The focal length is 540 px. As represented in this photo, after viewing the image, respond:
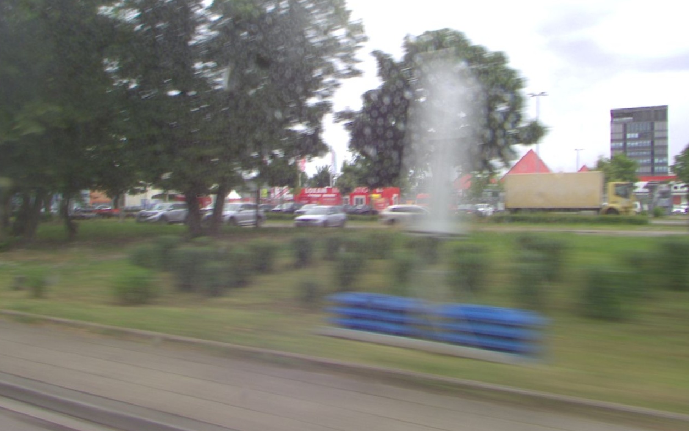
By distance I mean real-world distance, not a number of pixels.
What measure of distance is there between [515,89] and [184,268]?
51.7 feet

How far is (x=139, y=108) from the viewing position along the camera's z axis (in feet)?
63.1

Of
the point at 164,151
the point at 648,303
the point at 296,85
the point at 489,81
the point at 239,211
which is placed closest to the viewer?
the point at 648,303

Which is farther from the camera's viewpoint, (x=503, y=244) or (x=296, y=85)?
(x=296, y=85)

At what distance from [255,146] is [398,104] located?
598 cm

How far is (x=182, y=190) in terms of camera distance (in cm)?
1842

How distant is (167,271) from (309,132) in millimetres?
16442

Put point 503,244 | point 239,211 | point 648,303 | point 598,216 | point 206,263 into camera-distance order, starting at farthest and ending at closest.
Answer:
1. point 598,216
2. point 239,211
3. point 503,244
4. point 206,263
5. point 648,303

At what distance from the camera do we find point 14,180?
53.3ft

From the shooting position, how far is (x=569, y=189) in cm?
3978

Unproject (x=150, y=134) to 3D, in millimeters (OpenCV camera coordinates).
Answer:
(-6644, -2666, 18159)

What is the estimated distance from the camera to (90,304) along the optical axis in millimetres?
7624

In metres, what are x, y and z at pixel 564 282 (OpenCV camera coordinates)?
(3.68, 1.08, 9.25)

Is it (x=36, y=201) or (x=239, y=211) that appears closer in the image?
(x=36, y=201)

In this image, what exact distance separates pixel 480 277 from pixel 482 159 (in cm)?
1456

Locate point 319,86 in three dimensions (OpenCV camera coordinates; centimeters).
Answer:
(-130, -626, 2703)

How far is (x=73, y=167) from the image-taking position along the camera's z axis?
17.9 m

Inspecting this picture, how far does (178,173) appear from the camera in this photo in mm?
18514

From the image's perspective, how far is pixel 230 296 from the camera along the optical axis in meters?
8.99

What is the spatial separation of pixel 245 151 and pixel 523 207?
27.6m

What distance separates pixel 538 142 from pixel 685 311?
1715cm

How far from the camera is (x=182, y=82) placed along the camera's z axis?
19.1m
